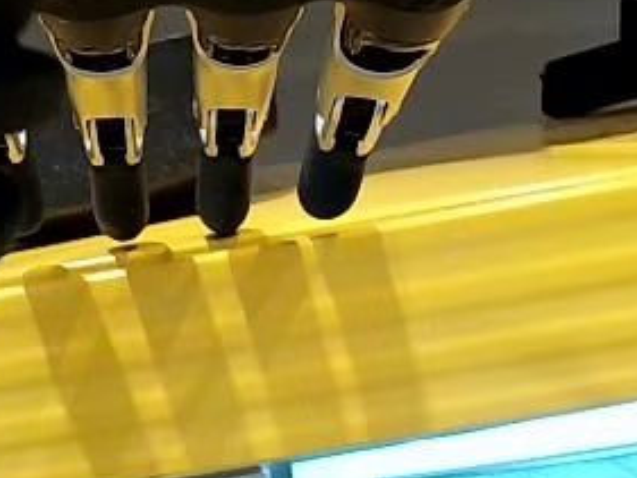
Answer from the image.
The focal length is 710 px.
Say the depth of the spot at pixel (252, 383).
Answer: 15.9 cm or so.
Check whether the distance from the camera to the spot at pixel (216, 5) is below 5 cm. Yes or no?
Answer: no
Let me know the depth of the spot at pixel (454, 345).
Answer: About 16.6 cm from the camera.
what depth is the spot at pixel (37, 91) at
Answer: Its depth is about 6.0 cm.
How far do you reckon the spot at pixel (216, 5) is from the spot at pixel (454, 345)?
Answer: Straight line: 10.1 cm.
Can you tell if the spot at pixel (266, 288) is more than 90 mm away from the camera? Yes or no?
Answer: yes
